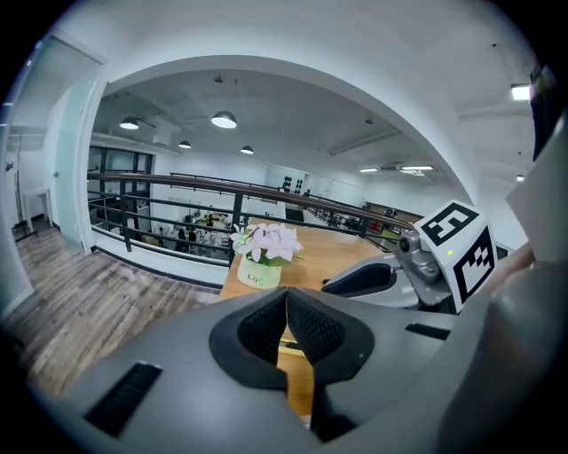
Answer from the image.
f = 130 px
1. Looking at this photo, what's the depth of the surface at (324, 152)? Measure in m. Digits only.
5.80
2. Looking at this photo, what's the depth of the surface at (256, 133)? Measure in m. Digits only.
5.11
3. Looking at this photo, what's the depth of the surface at (285, 199)? Measure in m. Digits only.
1.09
4. Looking at this photo, what's the depth of the surface at (313, 269)? Measure in m. Digits only.
0.51
5. Looking at this photo, what's the depth of the surface at (383, 145)? Measure in m. Digits only.
3.77
6. Looking at this photo, what's the depth of the surface at (166, 172)? Measure in m. Digits only.
5.17
